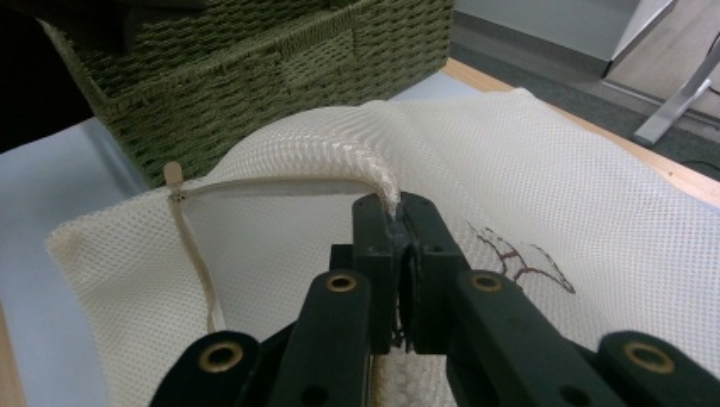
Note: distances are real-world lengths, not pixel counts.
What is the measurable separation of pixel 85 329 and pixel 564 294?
355 millimetres

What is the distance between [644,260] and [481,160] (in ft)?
0.464

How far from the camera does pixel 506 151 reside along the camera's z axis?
331 millimetres

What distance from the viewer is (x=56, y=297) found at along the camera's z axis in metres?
0.302

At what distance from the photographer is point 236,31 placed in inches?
20.45

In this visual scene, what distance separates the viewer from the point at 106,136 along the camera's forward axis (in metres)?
0.424

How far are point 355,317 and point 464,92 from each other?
410 millimetres

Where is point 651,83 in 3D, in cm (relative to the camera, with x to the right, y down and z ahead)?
(112.9, -46.2, 141.7)

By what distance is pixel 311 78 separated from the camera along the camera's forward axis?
34.3cm

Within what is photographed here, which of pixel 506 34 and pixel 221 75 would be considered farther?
pixel 506 34

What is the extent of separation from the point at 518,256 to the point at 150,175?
297 millimetres

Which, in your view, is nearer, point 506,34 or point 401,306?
point 401,306

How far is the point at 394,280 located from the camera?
8.2 centimetres

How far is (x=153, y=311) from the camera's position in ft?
0.697

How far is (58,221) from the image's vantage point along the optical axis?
351 mm

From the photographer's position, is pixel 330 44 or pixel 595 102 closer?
pixel 330 44

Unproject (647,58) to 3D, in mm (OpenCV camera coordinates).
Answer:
(1196, -601, 1518)
